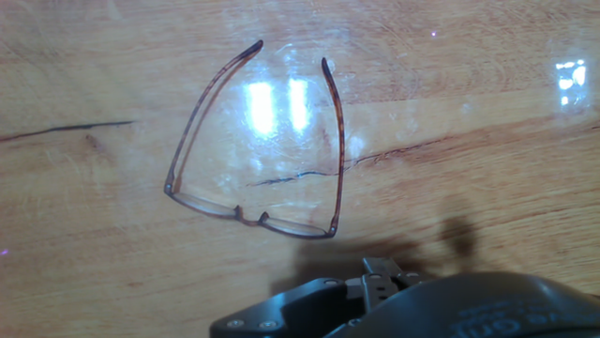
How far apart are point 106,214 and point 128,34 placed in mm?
143

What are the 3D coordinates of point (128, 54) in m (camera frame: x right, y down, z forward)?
(-0.140, -0.092, 0.337)

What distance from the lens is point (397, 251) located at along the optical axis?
1.121ft

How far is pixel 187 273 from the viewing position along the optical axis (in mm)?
338

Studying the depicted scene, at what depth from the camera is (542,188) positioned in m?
0.343

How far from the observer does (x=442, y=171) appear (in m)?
0.342

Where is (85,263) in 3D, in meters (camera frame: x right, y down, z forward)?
(-0.174, 0.073, 0.337)

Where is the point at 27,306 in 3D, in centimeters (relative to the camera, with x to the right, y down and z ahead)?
(-22.0, 10.7, 33.6)

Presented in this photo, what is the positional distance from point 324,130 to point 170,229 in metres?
0.147

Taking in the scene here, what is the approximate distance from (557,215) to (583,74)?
116mm

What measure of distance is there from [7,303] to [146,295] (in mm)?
111

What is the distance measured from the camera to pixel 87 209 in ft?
1.104

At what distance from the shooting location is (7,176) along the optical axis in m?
0.335

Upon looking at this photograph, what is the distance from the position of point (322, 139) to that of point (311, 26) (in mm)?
90

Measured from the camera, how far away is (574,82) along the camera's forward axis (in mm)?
343

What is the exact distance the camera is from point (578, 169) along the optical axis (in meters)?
0.344

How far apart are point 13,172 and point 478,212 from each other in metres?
0.371

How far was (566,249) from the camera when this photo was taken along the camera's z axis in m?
0.344
